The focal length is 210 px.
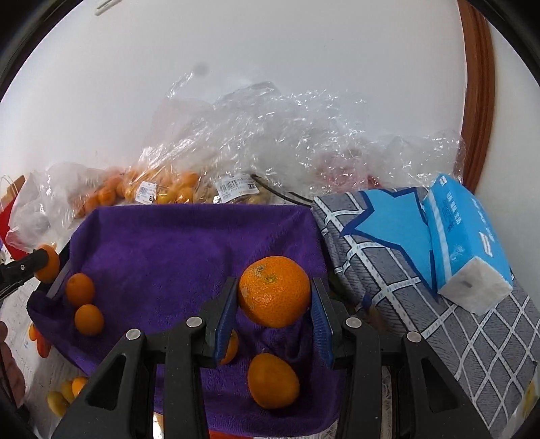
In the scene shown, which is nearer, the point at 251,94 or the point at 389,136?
the point at 251,94

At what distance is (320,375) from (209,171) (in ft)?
0.973

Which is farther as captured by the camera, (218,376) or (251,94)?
(251,94)

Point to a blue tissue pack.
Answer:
[466,236]

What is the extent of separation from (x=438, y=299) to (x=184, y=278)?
23.8 cm

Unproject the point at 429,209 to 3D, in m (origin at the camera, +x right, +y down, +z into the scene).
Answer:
(0.198, -0.026, 0.210)

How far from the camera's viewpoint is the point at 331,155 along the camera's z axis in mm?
301

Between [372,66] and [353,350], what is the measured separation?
40.6 cm

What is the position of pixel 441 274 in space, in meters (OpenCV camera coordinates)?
(0.152, 0.041, 0.139)

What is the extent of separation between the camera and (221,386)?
11.3 cm

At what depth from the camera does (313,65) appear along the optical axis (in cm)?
26.3

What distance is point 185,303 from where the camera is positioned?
0.167 m

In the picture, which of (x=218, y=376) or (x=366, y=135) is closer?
(x=218, y=376)

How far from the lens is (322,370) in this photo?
4.02 inches

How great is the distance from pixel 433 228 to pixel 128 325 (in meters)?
0.333

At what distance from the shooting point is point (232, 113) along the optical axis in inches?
11.90

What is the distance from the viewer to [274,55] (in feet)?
0.838

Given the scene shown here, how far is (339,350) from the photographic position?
6.5cm

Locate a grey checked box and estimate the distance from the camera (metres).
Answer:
(422, 270), 0.155 metres
